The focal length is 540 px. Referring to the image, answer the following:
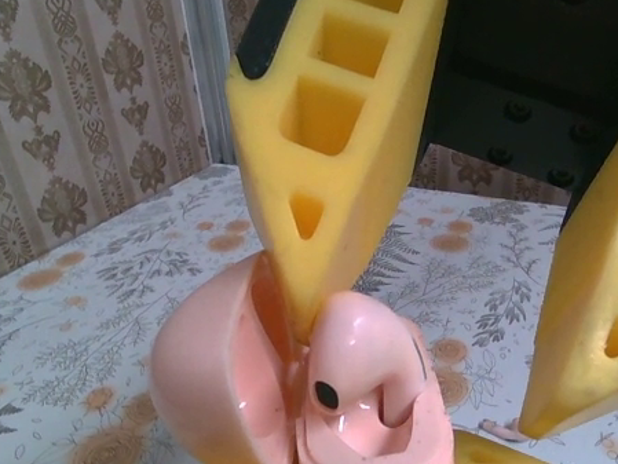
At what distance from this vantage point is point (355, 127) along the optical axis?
76 millimetres

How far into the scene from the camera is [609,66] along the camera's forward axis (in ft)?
0.344

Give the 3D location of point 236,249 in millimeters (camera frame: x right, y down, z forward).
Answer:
(-75, 20, 576)

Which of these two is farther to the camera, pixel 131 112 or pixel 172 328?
pixel 131 112

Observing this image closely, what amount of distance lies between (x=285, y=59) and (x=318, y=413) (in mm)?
50

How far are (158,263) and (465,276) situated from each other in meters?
0.308

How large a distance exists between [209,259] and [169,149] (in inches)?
11.78

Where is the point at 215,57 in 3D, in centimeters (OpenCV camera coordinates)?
(-13.4, -25.4, 81.6)

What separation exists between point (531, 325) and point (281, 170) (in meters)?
0.393

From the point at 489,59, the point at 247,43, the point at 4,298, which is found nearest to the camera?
the point at 247,43

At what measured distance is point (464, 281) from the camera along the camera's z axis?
0.480 metres

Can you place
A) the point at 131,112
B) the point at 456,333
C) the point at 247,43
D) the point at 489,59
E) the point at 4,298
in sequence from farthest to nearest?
the point at 131,112 → the point at 4,298 → the point at 456,333 → the point at 489,59 → the point at 247,43

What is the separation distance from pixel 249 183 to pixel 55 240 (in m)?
0.645

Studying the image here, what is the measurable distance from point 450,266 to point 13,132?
0.475 m

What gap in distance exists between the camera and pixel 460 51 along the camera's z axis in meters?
0.120

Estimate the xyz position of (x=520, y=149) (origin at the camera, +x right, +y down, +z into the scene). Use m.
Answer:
(0.052, -0.020, 0.129)

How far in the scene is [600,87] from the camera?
0.109 m

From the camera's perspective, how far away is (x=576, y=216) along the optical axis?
104 millimetres

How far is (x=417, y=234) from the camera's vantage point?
22.61 inches

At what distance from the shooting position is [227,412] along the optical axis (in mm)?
64

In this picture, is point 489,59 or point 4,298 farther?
point 4,298

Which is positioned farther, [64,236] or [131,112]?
[131,112]

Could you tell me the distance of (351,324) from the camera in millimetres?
68
